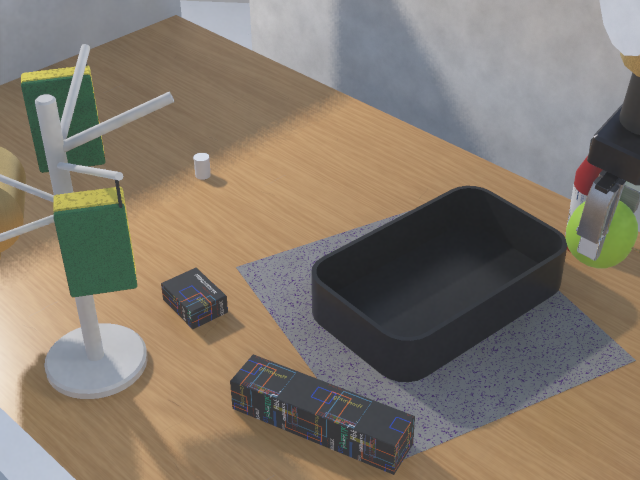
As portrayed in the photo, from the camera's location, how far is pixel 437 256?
1268 mm

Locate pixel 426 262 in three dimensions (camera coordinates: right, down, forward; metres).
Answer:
(0.130, 0.028, 1.259)

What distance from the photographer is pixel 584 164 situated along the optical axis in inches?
47.79

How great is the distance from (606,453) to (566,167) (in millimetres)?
673

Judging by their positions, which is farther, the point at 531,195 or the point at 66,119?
the point at 531,195

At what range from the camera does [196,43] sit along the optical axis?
1.747 metres

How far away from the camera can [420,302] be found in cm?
119.9

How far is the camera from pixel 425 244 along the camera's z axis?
128.7 cm

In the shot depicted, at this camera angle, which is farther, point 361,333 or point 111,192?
point 361,333

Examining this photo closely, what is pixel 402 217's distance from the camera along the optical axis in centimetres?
123.6

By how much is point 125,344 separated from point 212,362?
0.098 m

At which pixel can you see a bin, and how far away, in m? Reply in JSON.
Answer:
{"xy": [436, 281], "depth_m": 1.229}

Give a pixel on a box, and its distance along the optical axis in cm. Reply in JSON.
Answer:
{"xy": [194, 298], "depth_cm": 117.4}

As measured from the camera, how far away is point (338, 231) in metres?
1.317

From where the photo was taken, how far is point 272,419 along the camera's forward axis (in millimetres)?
1047

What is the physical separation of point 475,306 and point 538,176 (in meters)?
0.601

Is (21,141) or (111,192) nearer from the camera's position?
(111,192)

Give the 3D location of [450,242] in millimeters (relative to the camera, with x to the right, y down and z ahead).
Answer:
(164, 3, 1290)

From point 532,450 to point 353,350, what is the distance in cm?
22.6
